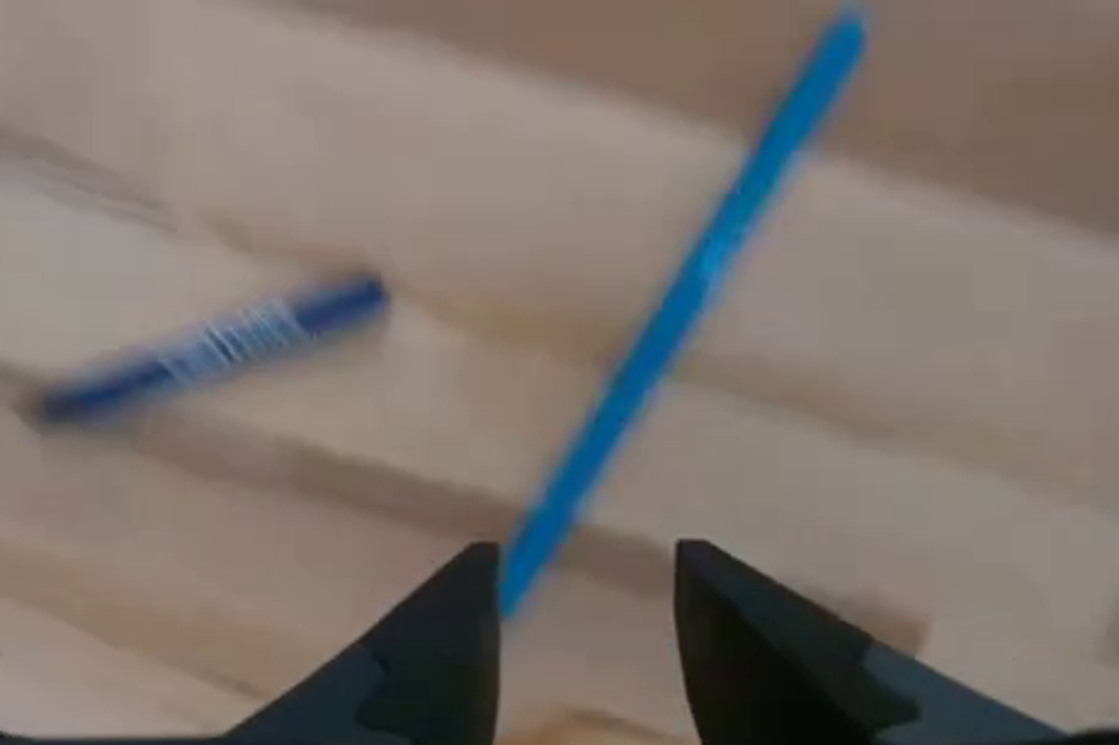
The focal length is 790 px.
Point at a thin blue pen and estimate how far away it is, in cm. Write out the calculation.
Pixel: (256, 336)
Edge pixels: (35, 417), (381, 288)
Size in the image = √((381 - 35)² + (417 - 288)²) = 369 px
Actual size ≈ 8.8 cm
Depth = focal length · actual size / size in the image = 790 · 8.8 / 369 = 18.8 cm
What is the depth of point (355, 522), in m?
0.186
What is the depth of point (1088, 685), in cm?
18.7
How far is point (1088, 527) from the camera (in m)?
0.180
